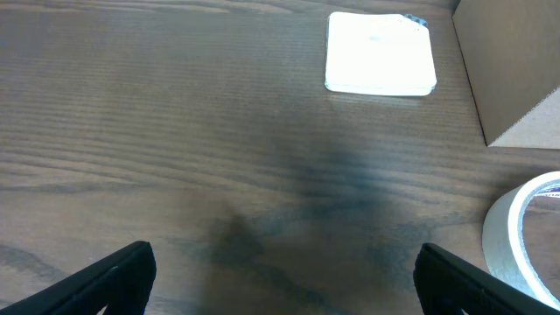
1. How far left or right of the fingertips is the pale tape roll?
11.5 centimeters right or so.
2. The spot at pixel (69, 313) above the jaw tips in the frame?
No.
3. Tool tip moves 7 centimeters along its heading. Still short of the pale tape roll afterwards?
No
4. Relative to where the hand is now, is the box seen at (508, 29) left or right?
Right!
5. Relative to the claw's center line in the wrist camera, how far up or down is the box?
The box is 6.7 centimeters up.
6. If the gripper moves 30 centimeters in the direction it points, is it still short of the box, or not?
No
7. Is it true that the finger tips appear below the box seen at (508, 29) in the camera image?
Yes.
